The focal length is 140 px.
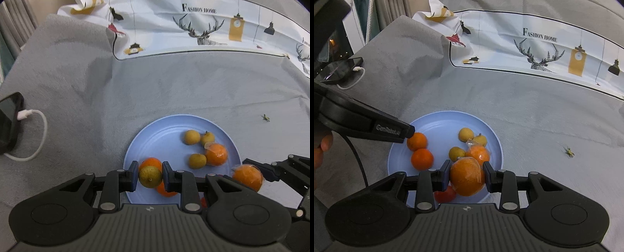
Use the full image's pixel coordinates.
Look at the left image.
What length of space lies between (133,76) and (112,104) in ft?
0.314

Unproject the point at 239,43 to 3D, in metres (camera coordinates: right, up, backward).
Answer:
(0.330, 0.322, -0.392)

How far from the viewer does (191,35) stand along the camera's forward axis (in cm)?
41.3

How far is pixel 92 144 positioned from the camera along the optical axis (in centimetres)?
21.3

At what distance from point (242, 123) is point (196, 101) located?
0.116 meters

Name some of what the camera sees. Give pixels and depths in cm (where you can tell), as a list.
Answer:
- printed white cloth (203, 29): 39.3 cm
- light blue plate (166, 135): 25.3 cm
- yellow-green citrus (151, 177): 12.3 cm
- white charging cable (45, 127)

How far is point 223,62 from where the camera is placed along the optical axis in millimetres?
345

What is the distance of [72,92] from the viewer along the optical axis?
0.643 feet

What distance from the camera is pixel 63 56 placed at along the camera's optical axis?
7.56 inches

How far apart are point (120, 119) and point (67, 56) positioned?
0.521 feet

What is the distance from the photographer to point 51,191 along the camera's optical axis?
6.1 cm

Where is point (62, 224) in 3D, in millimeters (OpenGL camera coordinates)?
(-36, -39, -41)

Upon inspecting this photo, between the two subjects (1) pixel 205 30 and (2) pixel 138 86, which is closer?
(2) pixel 138 86

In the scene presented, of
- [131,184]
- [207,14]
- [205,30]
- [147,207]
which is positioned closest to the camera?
[147,207]

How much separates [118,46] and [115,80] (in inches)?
4.95

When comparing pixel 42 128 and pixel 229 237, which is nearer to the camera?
pixel 229 237

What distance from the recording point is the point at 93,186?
0.089 m

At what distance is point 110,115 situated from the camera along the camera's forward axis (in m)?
0.278
